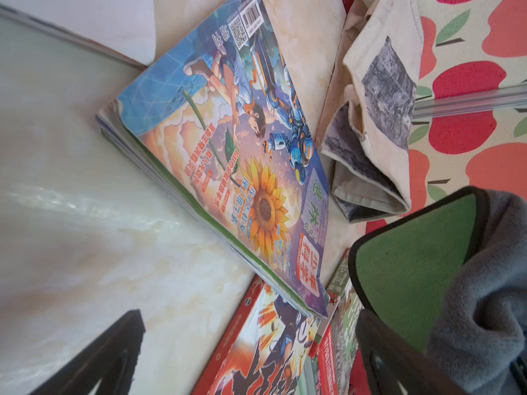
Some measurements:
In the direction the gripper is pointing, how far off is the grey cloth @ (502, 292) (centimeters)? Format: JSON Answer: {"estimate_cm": 5.9}
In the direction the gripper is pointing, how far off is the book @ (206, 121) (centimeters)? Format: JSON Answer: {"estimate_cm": 9.4}
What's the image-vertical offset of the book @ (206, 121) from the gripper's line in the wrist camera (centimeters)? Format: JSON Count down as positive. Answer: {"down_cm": -6.1}
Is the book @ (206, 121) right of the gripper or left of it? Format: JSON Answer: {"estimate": "left"}
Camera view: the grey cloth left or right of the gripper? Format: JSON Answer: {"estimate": "right"}
